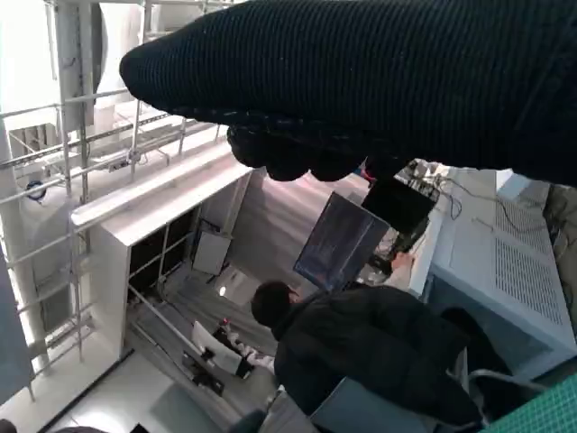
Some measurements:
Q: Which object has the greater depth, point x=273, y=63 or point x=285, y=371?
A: point x=285, y=371
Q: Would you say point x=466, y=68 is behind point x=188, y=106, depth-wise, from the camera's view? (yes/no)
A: No
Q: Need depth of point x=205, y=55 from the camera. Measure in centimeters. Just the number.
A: 6.8
